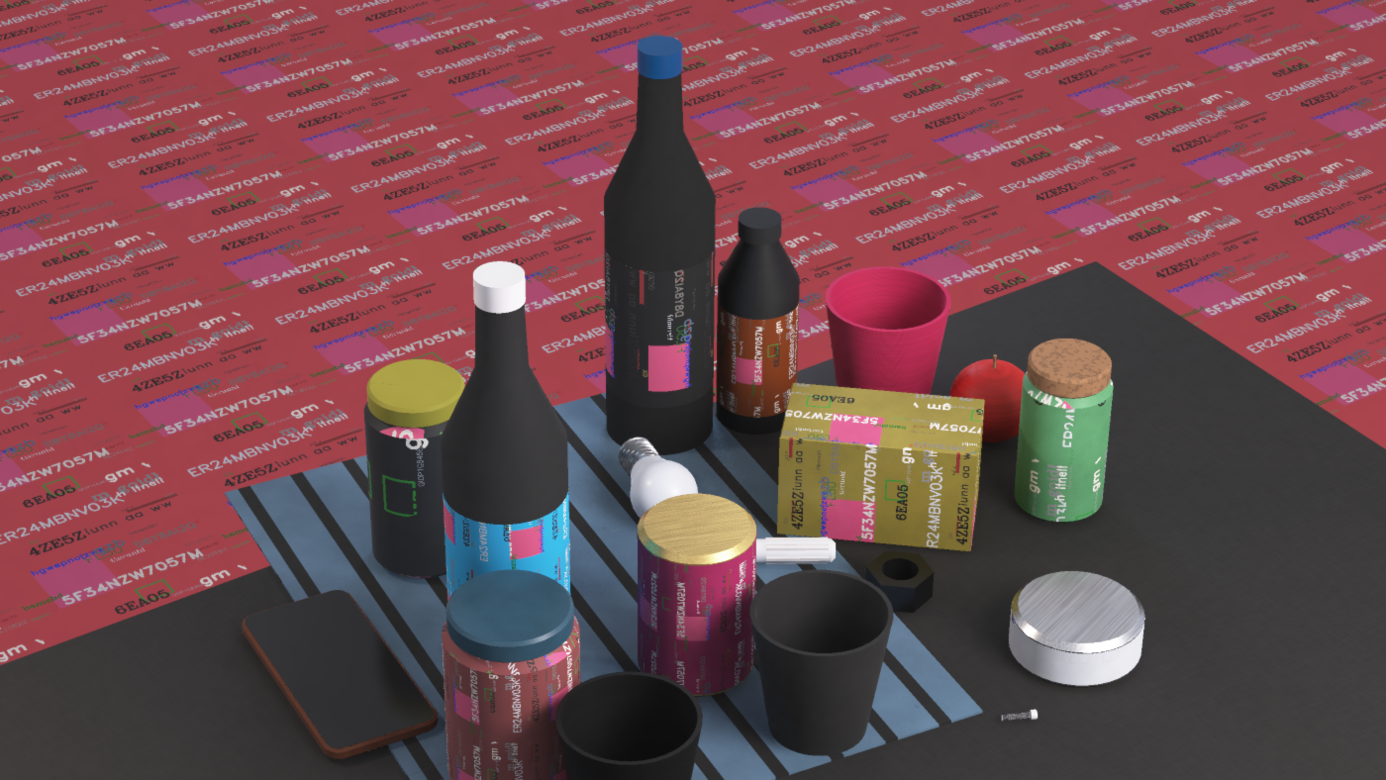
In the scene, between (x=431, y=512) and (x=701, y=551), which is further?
(x=431, y=512)

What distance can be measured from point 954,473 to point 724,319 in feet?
0.715

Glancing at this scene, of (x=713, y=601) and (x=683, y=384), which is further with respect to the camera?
(x=683, y=384)

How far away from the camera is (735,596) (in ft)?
6.271

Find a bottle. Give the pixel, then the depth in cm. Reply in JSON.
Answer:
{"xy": [756, 328], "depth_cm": 215.3}

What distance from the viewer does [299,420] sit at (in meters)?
3.853

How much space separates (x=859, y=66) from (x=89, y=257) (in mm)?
1215

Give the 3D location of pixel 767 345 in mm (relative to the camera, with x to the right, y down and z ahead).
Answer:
(52, -31, 2162)

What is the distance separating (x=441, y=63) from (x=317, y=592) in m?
2.710

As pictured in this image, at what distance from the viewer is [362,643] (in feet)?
6.491

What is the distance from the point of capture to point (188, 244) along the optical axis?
4.213 meters

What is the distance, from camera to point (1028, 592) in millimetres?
1988

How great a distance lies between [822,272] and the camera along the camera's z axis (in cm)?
416.2

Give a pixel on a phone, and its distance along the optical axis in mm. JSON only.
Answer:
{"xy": [339, 674], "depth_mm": 1952}

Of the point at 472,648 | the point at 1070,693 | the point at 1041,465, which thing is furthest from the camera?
the point at 1041,465

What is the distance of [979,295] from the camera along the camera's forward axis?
411.5 centimetres

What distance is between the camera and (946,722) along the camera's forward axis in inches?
75.96

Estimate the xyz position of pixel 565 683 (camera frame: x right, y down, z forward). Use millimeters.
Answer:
(-75, 172, 1817)

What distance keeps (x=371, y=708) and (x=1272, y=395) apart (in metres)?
0.727
